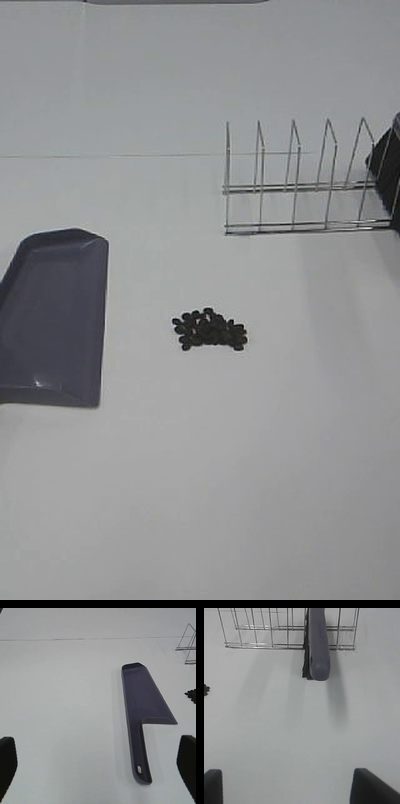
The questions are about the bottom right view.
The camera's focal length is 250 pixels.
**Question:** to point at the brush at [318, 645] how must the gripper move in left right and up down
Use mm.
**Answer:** Right 50 mm; up 44 mm

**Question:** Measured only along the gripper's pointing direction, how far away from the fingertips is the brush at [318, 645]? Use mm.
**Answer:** Approx. 260 mm

